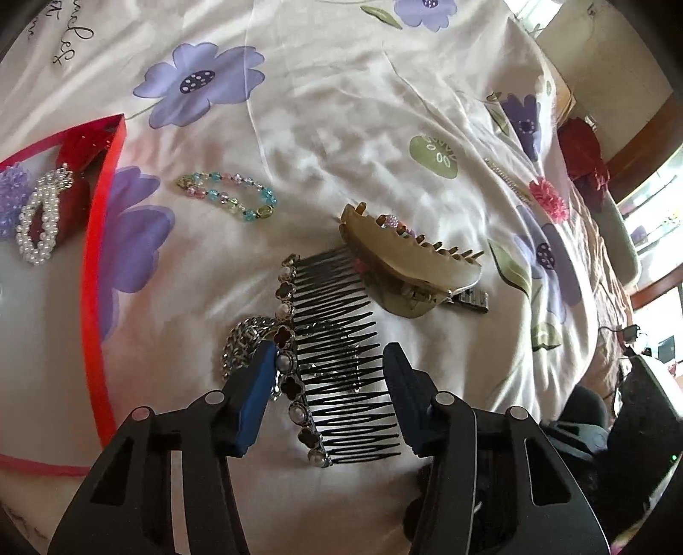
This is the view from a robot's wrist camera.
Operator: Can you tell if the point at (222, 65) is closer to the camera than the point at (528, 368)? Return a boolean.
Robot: false
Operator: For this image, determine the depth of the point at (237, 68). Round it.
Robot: 0.22 m
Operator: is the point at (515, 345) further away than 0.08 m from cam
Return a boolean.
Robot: true
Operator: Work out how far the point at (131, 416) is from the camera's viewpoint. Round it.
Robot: 0.06 m
